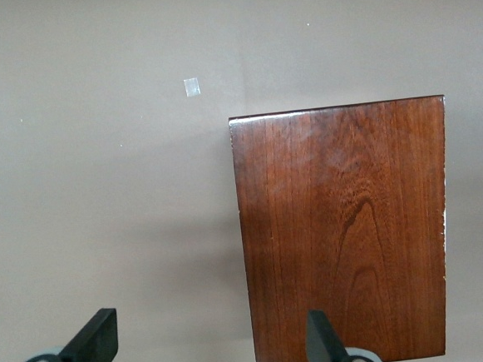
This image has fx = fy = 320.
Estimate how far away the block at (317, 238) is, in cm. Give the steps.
Real size ~ 25.2 cm
Endpoints: (244, 246), (444, 225)
Size in the image = sqrt((444 - 244)**2 + (246 - 225)**2) = 201 px
Distance from the camera = focal length * real size / size in the image = 320 * 25.2 / 201 = 40.1 cm
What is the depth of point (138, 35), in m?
0.55
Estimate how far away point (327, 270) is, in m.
0.41
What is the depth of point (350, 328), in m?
0.42
